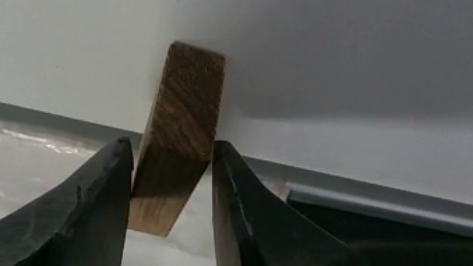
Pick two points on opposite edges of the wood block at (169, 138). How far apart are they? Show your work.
True span ≈ 1.6 cm
Edge pixels: (145, 133), (210, 149)
Apparent span = sqrt((210 - 145)^2 + (149 - 133)^2) = 67 px
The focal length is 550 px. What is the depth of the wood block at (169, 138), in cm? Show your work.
Distance from the camera = focal length * true span / apparent span = 550 * 1.6 / 67 = 13.1 cm
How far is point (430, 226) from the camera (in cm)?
19.1
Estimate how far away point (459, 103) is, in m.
0.134
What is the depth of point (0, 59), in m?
0.158
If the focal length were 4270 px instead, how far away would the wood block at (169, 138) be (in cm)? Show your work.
Distance from the camera = focal length * true span / apparent span = 4270 * 1.6 / 67 = 102.0 cm
